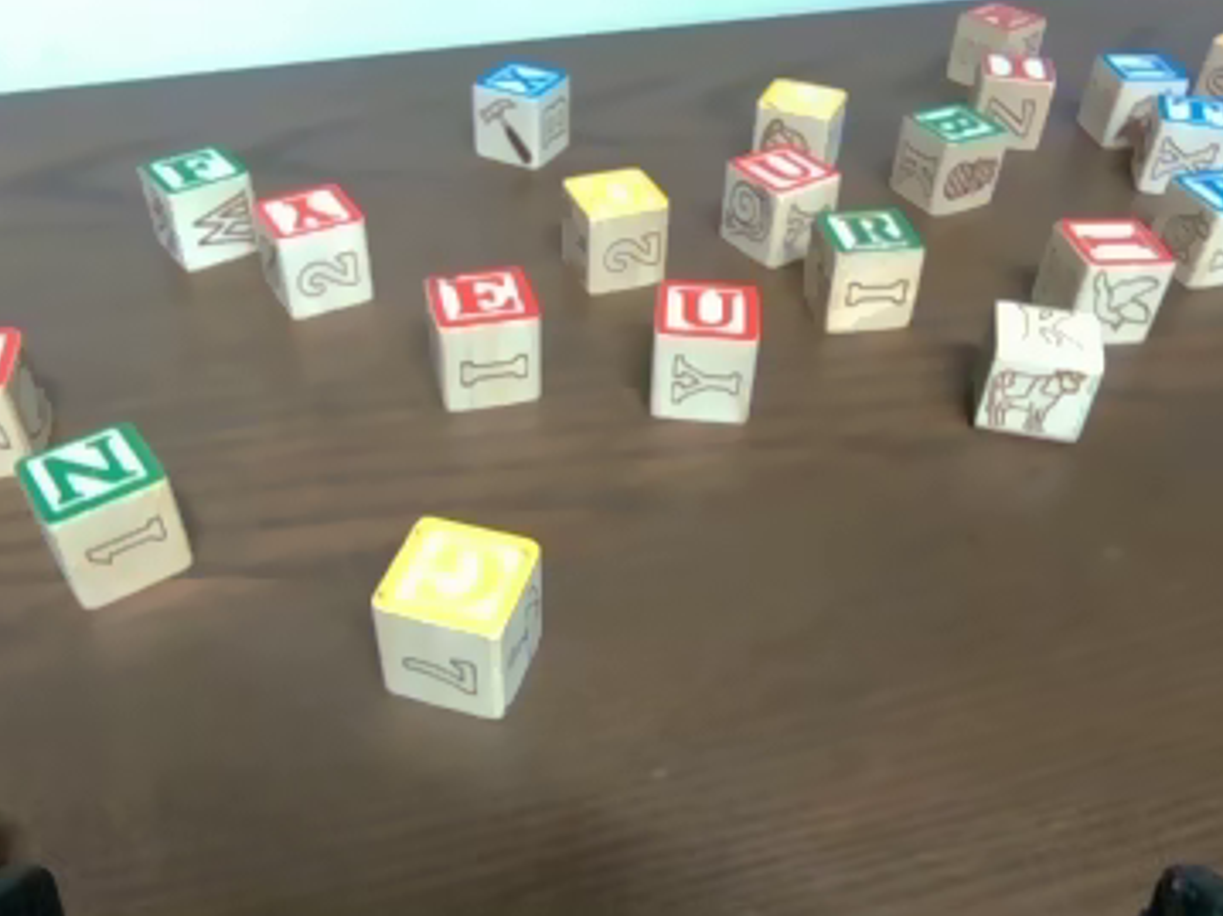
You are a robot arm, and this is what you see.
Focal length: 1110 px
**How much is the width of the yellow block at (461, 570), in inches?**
That'd be about 1.2 inches.

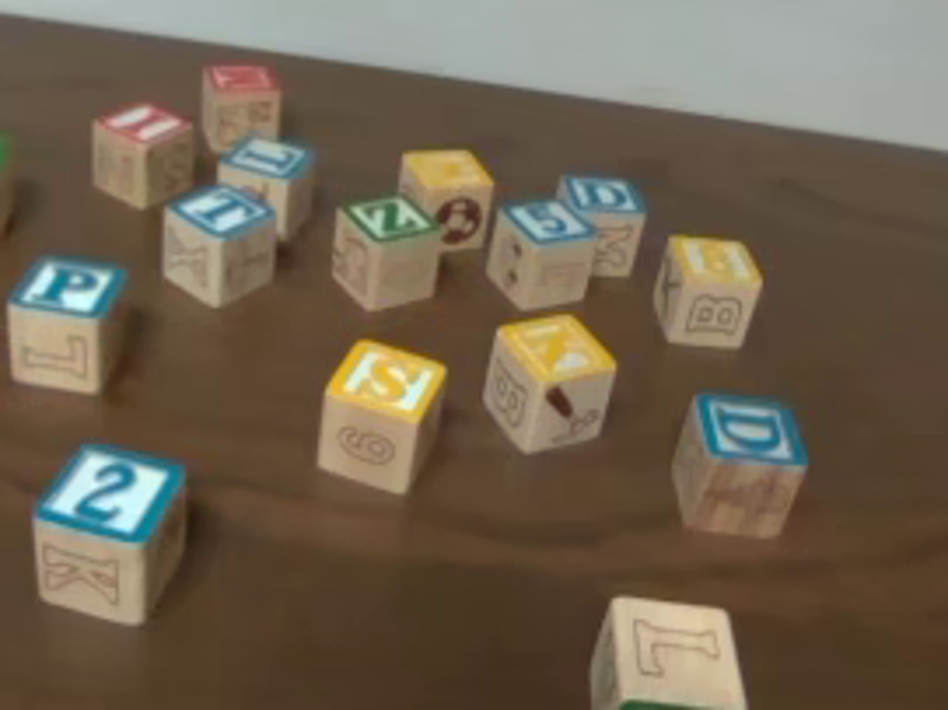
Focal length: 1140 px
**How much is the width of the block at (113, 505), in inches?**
That'd be about 1.5 inches.

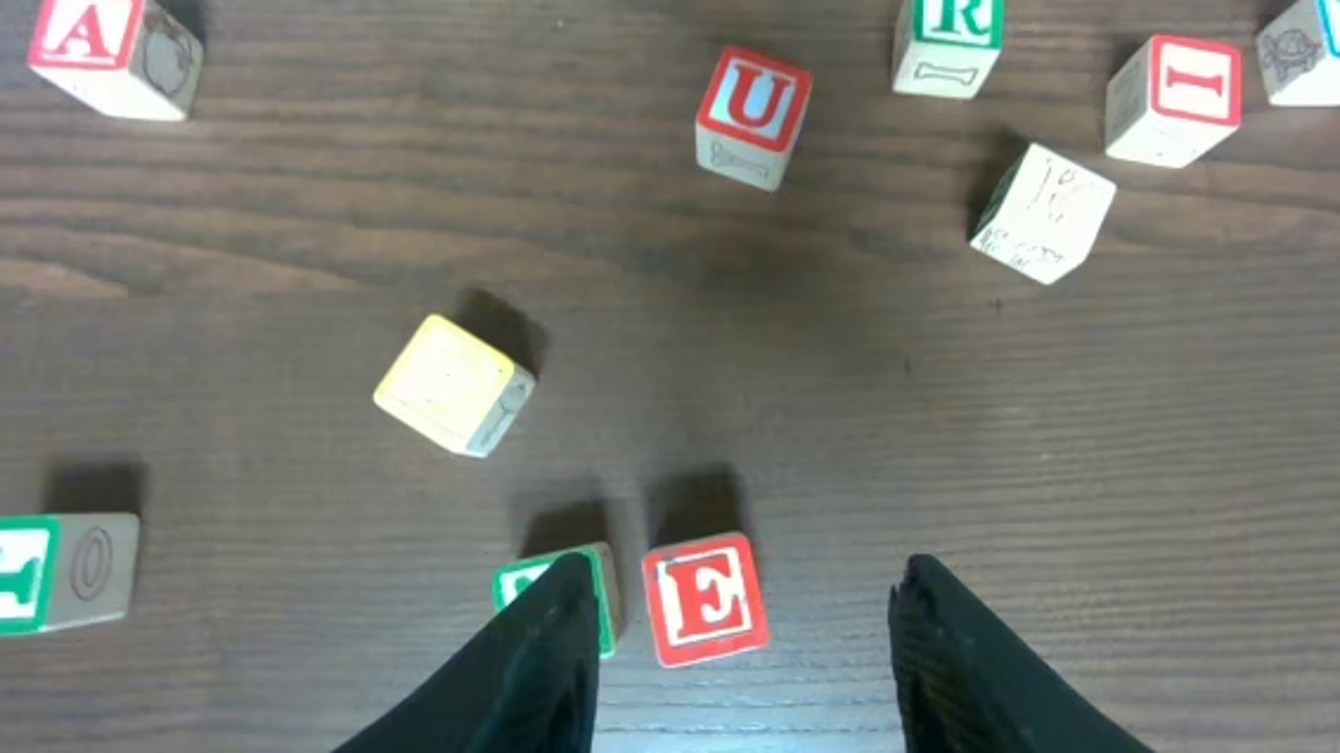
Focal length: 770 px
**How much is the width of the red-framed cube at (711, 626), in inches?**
That'd be about 1.2 inches.

